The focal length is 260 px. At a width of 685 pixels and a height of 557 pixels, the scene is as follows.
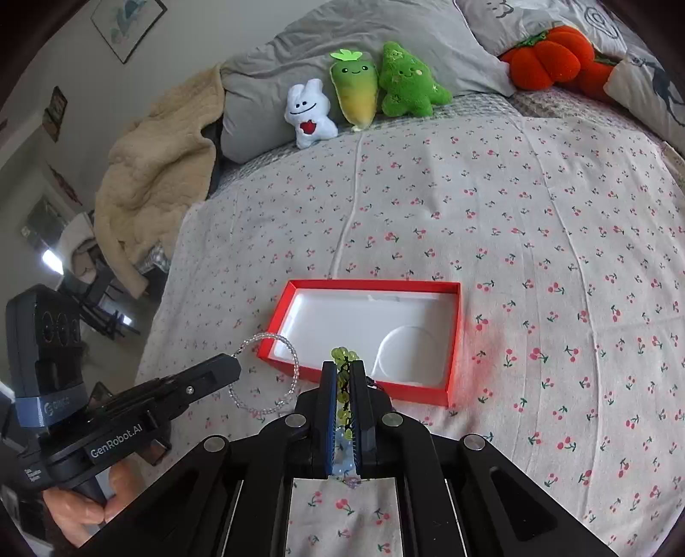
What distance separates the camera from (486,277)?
0.247m

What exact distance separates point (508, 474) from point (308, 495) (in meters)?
0.216

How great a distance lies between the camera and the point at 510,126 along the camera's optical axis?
306 millimetres

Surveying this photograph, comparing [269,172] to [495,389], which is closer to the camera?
[495,389]

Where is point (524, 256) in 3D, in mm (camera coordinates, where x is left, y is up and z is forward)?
(-193, 48, 231)

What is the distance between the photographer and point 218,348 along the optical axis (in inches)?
13.81

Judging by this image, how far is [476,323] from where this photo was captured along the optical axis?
0.759 ft

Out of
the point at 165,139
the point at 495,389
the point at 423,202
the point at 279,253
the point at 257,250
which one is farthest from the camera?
the point at 165,139

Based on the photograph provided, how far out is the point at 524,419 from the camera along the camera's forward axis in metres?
0.163

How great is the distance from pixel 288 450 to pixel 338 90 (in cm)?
67.0

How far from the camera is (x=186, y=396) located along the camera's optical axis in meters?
0.124

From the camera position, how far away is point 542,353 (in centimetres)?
18.3

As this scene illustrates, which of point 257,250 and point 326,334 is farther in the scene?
point 257,250

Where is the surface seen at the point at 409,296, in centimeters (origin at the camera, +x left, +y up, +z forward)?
(-5.9, 0.4, 23.1)

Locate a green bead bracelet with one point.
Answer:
(343, 354)

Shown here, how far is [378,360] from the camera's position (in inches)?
8.60

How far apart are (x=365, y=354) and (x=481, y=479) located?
17.7 cm

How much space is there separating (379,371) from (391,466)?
15.0 cm
